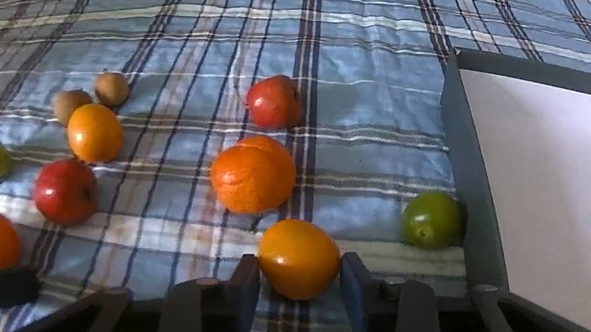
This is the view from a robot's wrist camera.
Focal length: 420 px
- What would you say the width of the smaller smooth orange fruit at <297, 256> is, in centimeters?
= 2.9
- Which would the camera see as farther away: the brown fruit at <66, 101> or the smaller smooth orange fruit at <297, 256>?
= brown fruit
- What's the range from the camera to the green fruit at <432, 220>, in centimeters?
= 17.5
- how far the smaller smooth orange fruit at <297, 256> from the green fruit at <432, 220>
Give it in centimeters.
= 7.1
